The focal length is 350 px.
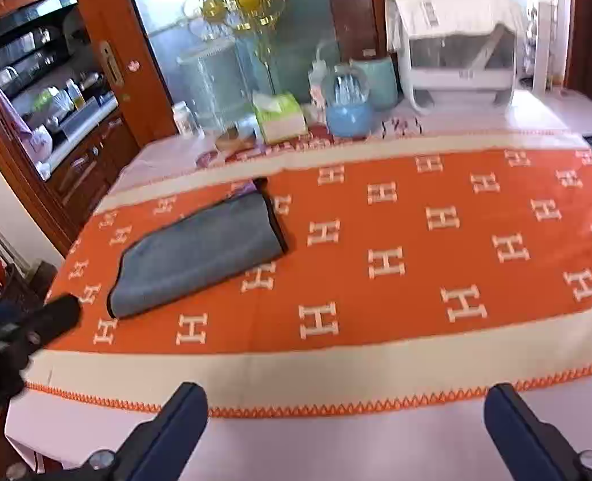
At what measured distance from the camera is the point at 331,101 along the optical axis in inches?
26.74

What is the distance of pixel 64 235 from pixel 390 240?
149.7 cm

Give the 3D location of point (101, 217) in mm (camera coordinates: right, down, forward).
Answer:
(-476, -69, 760)

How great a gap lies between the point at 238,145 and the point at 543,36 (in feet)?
10.119

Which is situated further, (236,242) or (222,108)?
(222,108)

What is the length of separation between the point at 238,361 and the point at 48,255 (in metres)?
1.564

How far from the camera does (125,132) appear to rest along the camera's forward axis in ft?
6.421

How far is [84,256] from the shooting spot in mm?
664

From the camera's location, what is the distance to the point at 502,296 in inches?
14.15

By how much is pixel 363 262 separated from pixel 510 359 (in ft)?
0.729

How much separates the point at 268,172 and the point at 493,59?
540 mm

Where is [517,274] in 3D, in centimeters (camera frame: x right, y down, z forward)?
(27.6, 3.6, 37.3)

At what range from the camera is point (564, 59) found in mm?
2209

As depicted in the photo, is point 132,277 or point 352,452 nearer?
point 352,452

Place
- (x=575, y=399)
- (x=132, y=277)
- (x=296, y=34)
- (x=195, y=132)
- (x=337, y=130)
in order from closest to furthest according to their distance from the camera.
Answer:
(x=575, y=399) → (x=132, y=277) → (x=337, y=130) → (x=296, y=34) → (x=195, y=132)

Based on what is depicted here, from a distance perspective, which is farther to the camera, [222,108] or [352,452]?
[222,108]

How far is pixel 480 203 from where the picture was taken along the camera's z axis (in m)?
0.478

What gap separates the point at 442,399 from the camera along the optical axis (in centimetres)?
29.7

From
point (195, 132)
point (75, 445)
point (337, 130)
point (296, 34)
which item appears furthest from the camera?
point (195, 132)

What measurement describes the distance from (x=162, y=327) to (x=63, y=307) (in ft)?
1.100

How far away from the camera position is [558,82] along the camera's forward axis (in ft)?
7.845

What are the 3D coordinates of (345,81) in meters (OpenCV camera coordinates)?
(0.088, -0.319, 0.641)

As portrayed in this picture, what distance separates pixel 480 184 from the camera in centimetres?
50.9
